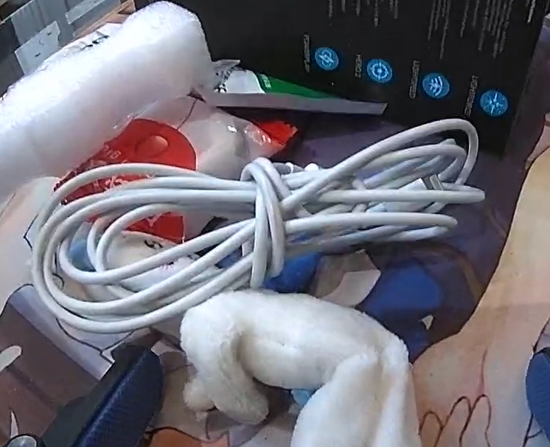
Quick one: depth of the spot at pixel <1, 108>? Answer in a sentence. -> Seen from the camera, the spot at pixel <1, 108> lies at a depth of 119 millimeters.
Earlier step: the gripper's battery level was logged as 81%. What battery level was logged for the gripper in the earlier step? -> The logged battery level was 81%.
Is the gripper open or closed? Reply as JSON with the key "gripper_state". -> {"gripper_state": "open"}
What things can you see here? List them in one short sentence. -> I can see a bundled white cable, a white plush item, a roll of white foam-like wrap, a black box with blue round icons, some red and white packaging and a green and white item.
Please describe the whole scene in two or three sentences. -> A white cable, looped and knotted around its middle, lies among several items on a surface with a colourful printed picture. A fluffy white plush item is in front of it, with red and white packaging and a roll of white foam-like wrap behind it to the left. A black box with blue round icons stands at the back, and dark blue gripper parts show at the lower edges.
